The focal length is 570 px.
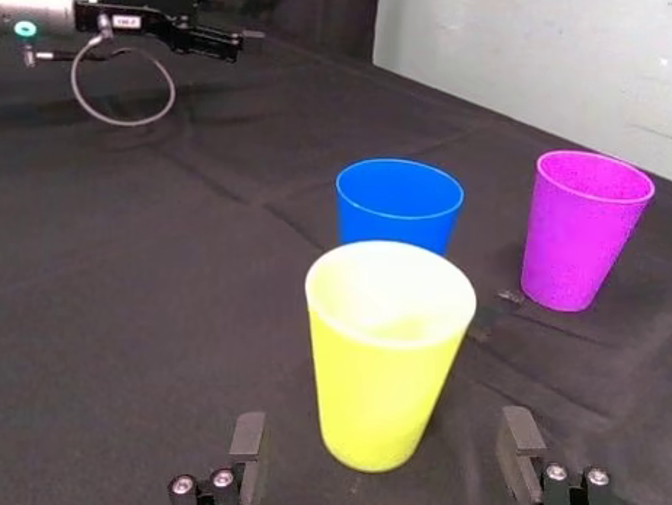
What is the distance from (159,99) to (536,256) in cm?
42.9

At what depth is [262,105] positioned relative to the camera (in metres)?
0.603

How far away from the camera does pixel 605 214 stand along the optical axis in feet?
0.966

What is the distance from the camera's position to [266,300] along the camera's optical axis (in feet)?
1.094

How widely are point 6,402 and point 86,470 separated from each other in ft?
0.189

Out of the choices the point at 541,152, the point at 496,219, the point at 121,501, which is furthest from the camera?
the point at 541,152

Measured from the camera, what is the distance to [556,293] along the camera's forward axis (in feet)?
1.101

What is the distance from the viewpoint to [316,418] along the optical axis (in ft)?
0.869

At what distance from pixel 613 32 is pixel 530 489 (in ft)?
2.563

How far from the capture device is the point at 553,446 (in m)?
0.260

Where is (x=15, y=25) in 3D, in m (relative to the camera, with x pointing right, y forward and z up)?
(-0.243, 0.435, 0.172)

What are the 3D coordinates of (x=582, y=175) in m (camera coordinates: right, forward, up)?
(0.151, 0.347, 0.047)

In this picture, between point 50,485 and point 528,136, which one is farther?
point 528,136

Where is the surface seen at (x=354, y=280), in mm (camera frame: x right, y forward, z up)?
(8, 239, -11)

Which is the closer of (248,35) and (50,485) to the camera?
(50,485)

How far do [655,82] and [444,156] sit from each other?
0.407 m

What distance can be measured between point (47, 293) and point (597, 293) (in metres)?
0.332

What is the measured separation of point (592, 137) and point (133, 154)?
0.653 m

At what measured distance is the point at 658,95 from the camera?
0.740m

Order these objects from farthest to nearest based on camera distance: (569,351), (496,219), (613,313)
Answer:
(496,219), (613,313), (569,351)

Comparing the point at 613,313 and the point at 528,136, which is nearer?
the point at 613,313

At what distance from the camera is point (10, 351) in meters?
0.287

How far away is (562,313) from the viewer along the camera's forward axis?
341mm
